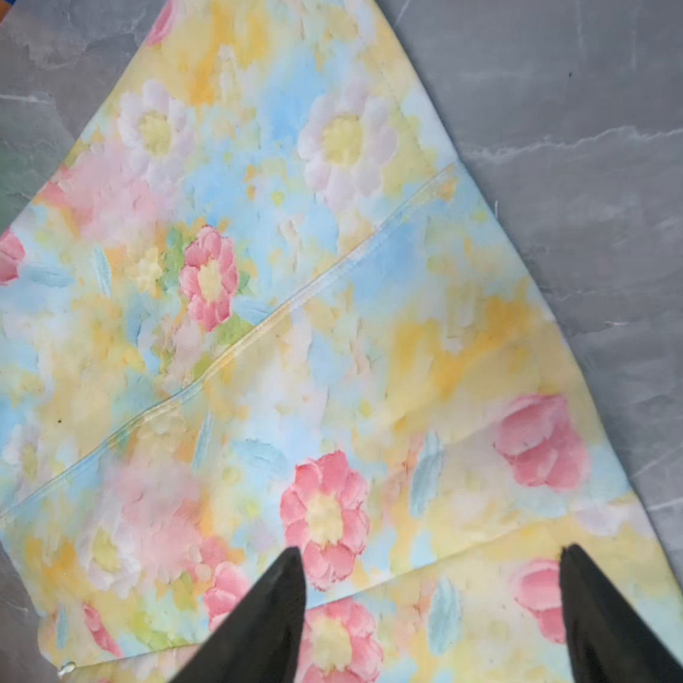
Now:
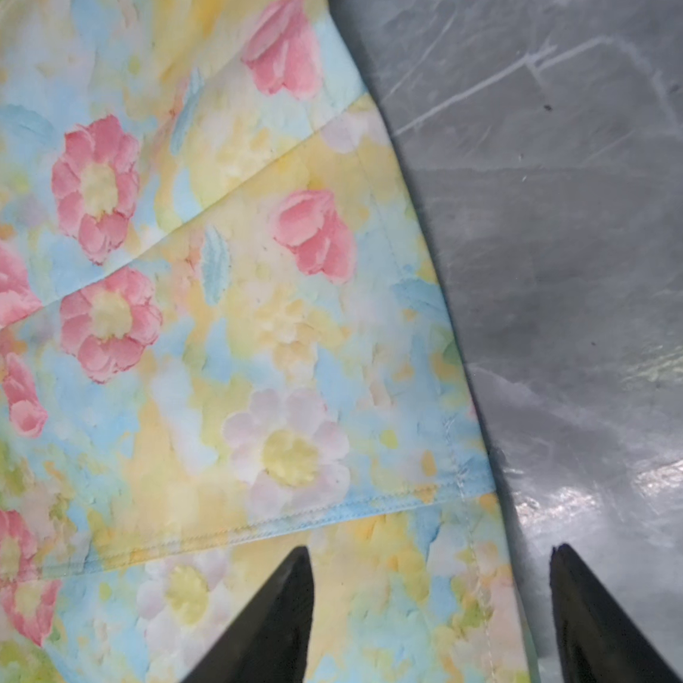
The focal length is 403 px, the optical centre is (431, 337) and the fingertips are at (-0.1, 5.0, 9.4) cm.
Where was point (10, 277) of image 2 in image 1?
[238, 598]
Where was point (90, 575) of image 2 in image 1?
out of view
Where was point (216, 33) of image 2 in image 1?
[456, 401]
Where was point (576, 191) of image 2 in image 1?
out of view
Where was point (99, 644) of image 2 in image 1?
out of view
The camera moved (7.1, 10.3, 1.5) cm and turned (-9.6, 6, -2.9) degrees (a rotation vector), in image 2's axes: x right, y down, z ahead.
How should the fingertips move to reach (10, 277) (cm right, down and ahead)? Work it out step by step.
Same point in image 1: (238, 598)
Lens distortion: small, but non-square pixels can throw off triangulation
Depth ~ 19.4 cm
Right of the camera ~ -20.3 cm
Down from the camera ~ -2.7 cm
From the fingertips = (right, down, depth) - fingertips = (-20.3, -2.7, 19.4) - (-0.1, 5.0, 9.4) = (-20.2, -7.7, 10.0) cm
Between the fingers? no
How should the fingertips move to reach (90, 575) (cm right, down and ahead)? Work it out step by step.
Same point in image 1: out of view, so can't triangulate
Depth ~ 19.4 cm
Right of the camera ~ -16.4 cm
Down from the camera ~ 10.8 cm
From the fingertips = (right, down, depth) - fingertips = (-16.4, 10.8, 19.4) - (-0.1, 5.0, 9.4) = (-16.3, 5.8, 10.0) cm
Between the fingers? no
